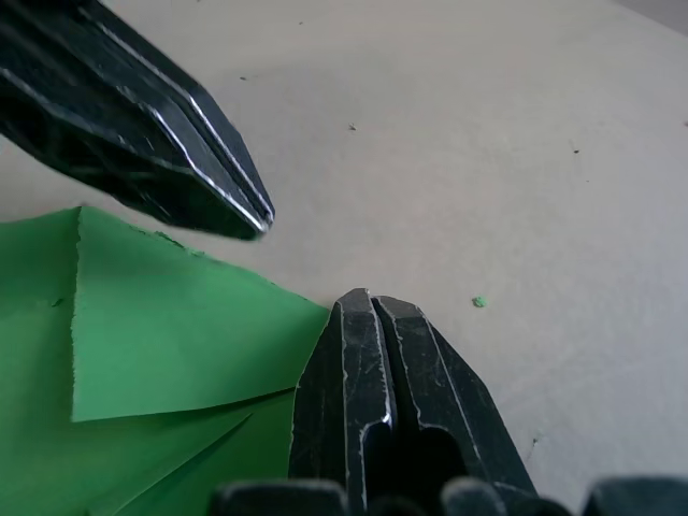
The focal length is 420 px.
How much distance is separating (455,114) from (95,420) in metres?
0.147

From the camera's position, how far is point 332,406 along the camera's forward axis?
0.061 meters

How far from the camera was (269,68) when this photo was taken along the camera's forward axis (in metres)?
0.171

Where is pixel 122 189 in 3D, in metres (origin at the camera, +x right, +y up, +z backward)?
(-0.047, 0.014, -0.088)

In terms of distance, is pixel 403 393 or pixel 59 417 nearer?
pixel 403 393

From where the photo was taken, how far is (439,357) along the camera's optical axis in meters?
0.069

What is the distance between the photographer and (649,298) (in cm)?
11.5

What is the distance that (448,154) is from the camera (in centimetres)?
14.5

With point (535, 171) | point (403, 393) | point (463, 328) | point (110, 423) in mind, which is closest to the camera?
point (403, 393)

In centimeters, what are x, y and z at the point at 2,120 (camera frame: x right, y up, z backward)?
(-6.5, 2.5, -7.8)

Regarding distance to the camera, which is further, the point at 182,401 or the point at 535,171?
the point at 535,171

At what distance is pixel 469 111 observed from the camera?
0.522 ft

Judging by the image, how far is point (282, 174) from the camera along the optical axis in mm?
136

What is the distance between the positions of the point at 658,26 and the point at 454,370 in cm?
23.3

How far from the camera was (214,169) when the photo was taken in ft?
0.288

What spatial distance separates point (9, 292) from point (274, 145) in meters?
0.086

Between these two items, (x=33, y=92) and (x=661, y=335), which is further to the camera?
(x=661, y=335)

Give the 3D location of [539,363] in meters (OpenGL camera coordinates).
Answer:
(0.048, -0.027, -0.102)

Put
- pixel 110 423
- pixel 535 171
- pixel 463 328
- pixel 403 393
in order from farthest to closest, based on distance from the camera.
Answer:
pixel 535 171 → pixel 463 328 → pixel 110 423 → pixel 403 393

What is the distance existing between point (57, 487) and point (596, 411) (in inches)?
4.50

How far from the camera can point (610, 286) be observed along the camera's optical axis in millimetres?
116

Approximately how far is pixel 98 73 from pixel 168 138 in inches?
0.64
